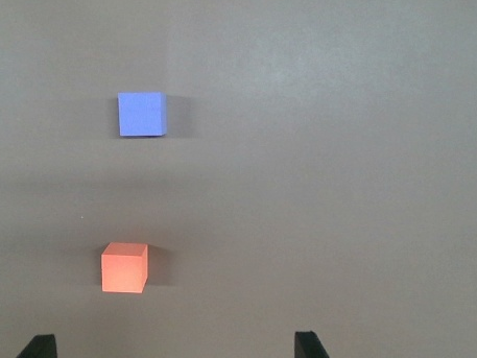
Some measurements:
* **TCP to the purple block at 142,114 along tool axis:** 419 millimeters.
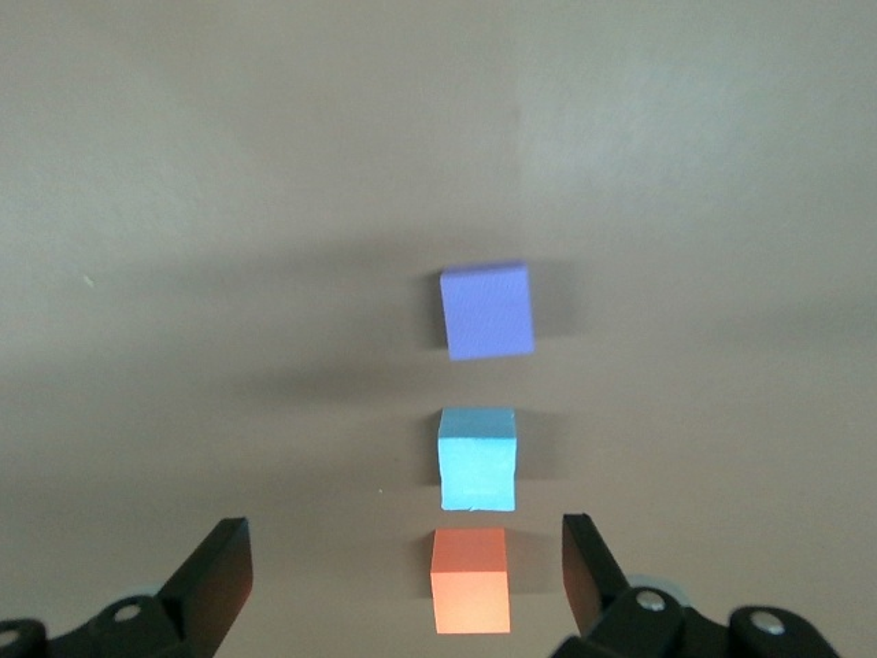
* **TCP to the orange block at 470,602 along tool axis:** 247 millimeters.
